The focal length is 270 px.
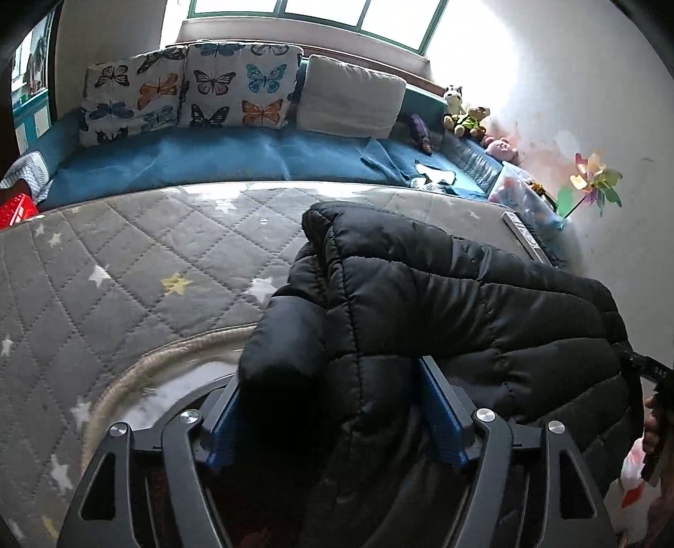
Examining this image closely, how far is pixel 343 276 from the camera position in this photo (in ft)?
0.412

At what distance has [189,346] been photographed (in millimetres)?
197

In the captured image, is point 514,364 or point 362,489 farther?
point 514,364

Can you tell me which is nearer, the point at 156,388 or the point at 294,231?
the point at 156,388

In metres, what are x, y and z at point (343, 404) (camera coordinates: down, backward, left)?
(0.049, -0.094, -0.003)

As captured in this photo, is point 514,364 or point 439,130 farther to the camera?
point 439,130

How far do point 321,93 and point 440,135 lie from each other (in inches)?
41.44

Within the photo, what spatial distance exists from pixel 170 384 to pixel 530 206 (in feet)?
5.338

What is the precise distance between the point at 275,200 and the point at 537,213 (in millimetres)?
1447

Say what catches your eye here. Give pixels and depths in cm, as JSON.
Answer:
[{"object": "grey quilted mattress", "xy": [117, 267], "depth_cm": 21.8}, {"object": "black puffer jacket", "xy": [422, 302], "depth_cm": 13.1}]

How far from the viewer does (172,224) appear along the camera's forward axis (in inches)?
10.95

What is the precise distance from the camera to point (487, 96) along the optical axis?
5.284 feet

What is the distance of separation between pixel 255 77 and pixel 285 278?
4.228 feet

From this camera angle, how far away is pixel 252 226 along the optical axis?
1.018 feet

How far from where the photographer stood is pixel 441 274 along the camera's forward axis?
0.146m

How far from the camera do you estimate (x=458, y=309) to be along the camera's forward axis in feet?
0.449

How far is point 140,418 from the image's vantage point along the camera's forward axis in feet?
0.464

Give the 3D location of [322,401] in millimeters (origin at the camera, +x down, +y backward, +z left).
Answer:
(51, -99, 6)
